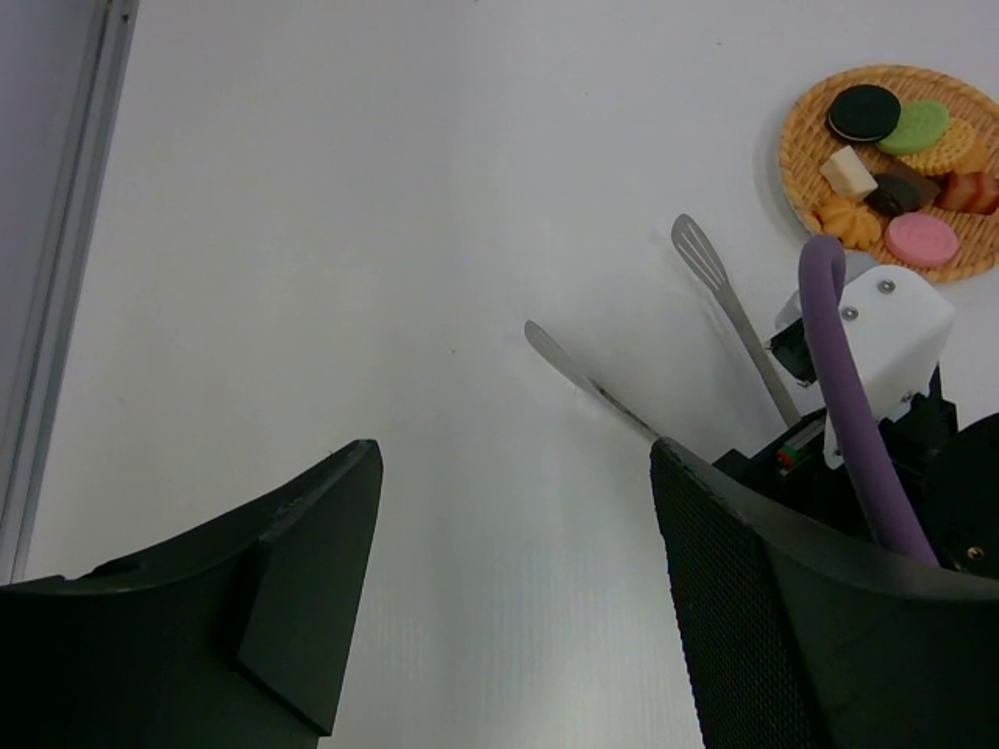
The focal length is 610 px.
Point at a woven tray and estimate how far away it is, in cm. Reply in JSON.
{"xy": [806, 141], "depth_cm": 43.2}
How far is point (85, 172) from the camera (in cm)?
46.3
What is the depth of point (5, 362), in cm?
42.2
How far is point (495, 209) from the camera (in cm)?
44.0
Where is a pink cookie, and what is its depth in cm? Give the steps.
Pixel: (921, 241)
Edges: (887, 229), (956, 252)
Size in the image = √((956 − 887)² + (252 − 229)²) = 73 px
Physical size ≈ 4.5 cm
Depth = focal length × physical size ÷ size in the image = 610 × 4.5 ÷ 73 = 37.6 cm
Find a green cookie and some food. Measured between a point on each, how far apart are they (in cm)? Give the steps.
Green cookie: at (924, 120), depth ≈ 41.5 cm
Food: at (845, 170), depth ≈ 40.7 cm
Offset in the image plane ≈ 7.0 cm
Depth offset = 41.5 − 40.7 = 0.8 cm
Distance = √(offset in the image plane² + depth offset²) = √(7.0² + 0.8²) = 7.0 cm
